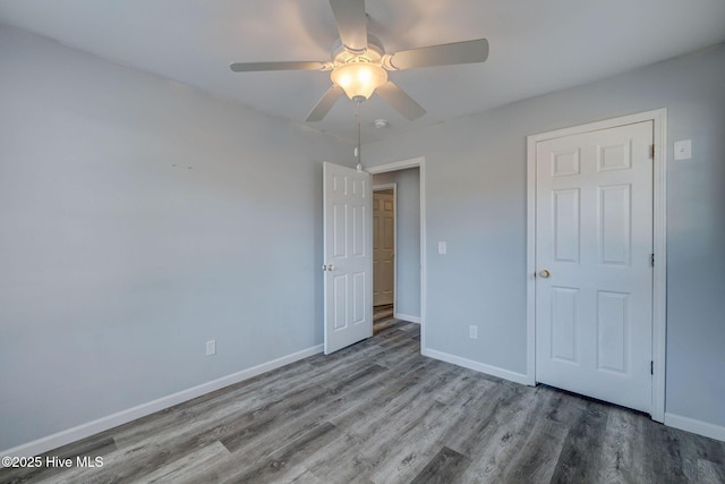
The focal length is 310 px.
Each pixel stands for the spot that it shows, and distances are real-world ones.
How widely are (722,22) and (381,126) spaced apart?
2.33 metres

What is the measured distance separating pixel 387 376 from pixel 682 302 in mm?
2168

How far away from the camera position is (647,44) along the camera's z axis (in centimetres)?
185

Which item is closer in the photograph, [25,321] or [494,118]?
[25,321]

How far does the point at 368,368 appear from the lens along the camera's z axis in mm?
2908

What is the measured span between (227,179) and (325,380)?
1939 mm

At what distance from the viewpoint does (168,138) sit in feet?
7.50

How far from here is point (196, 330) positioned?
7.97ft

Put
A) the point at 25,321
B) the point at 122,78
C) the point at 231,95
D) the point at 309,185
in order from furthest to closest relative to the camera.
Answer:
the point at 309,185 > the point at 231,95 > the point at 122,78 > the point at 25,321

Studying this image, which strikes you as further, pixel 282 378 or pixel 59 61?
pixel 282 378

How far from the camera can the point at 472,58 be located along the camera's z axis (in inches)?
54.9

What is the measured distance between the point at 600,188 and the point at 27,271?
3769 mm

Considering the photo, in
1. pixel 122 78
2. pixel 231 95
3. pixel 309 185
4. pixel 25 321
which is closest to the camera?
pixel 25 321

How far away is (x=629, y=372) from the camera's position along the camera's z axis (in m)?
2.19

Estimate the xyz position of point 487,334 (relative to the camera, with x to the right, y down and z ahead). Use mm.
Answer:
(1159, 860, 2828)

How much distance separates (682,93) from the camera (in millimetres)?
1981

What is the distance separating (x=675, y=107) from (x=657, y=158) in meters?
0.34

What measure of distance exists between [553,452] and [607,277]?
1287 mm

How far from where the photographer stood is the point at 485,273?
2.84 meters

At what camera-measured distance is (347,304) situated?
3.44 meters

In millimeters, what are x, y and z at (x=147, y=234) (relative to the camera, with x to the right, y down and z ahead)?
(-1534, -57, 2184)

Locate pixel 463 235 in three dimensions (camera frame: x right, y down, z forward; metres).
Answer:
(0.98, -0.07, 2.96)

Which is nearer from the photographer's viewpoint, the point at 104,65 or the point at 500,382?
the point at 104,65
